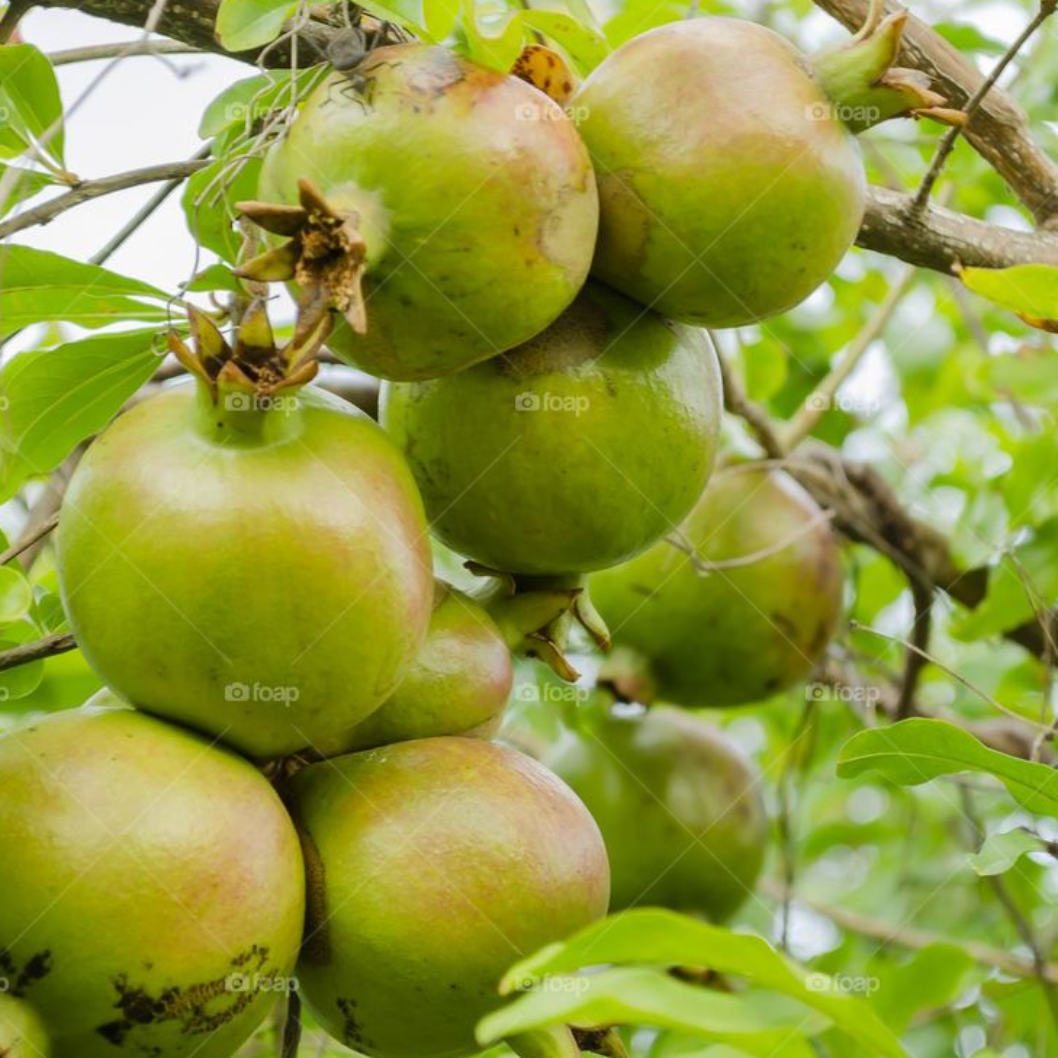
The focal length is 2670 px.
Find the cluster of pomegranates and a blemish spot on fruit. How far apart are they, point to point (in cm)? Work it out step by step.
Cluster of pomegranates: at (344, 626), depth ~ 52.3 cm
Blemish spot on fruit: at (186, 1000), depth ~ 51.7 cm
Gap across the image ~ 7.9 cm
Depth gap = 52.3 - 51.7 = 0.6 cm
Distance = sqrt(gap across the image**2 + depth gap**2) = sqrt(7.9**2 + 0.6**2) = 7.9 cm
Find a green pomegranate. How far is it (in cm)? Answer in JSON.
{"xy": [96, 915], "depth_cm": 51.0}
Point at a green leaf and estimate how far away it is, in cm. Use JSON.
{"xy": [688, 952], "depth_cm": 42.0}
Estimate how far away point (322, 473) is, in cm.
52.3
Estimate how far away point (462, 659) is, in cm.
58.3
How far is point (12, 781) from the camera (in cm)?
52.2
